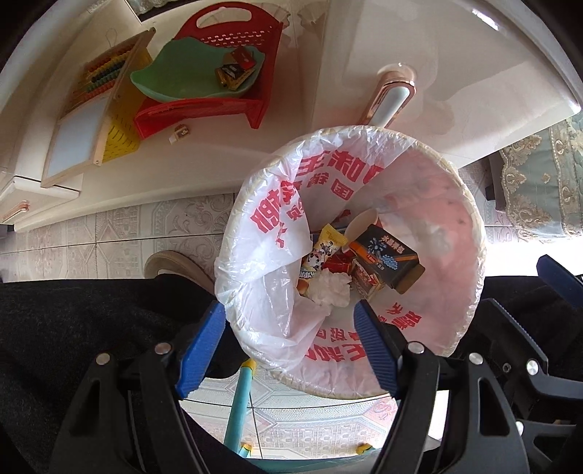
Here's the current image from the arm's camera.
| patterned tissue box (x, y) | No patterned tissue box in this image |
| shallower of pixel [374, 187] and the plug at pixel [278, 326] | Not in frame |
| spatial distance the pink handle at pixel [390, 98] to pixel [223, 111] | 239 millimetres |
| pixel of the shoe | [175, 266] |
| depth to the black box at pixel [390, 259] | 253 millimetres |
